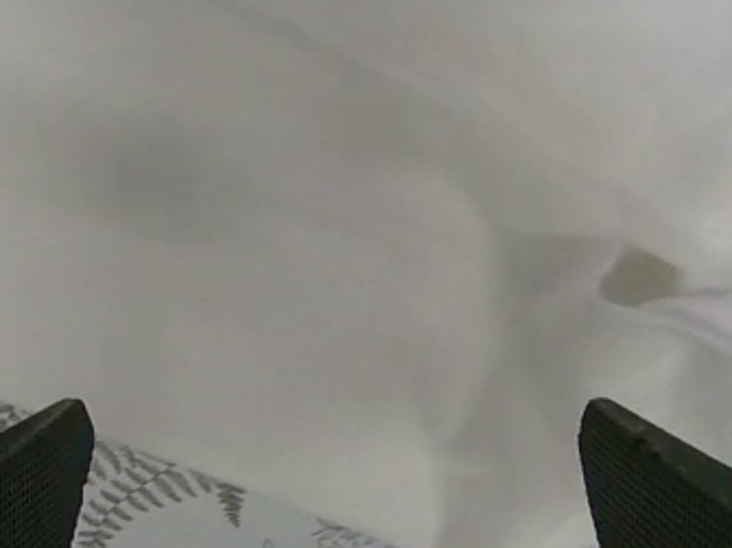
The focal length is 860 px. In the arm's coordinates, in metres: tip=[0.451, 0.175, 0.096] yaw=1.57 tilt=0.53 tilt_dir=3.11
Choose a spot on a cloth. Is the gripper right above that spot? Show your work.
Cloth: pixel (337, 127)
Where the gripper would land: (332, 276)
Error right in the image ~ 0.001 m
Error up in the image ~ 0.039 m
Image right, in the arm's axes = (cos(yaw), sin(yaw)) = (cos(1.57), sin(1.57)) = (0.001, 1.000)
Image up, in the arm's axes = (-sin(yaw), cos(yaw)) = (-1.000, 0.001)
Move = error right * image right + error up * image up = 0.001 * (0.001, 1.000) + 0.039 * (-1.000, 0.001) = (-0.039, 0.001) m
Target = tip + move = (0.451, 0.175) + (-0.039, 0.001) = (0.412, 0.176) m
Length of the move = sqrt((-0.039)**2 + 0.001**2) = 0.039 m
Lined up (within 0.02 m)? 0.039 >= 0.02, so no
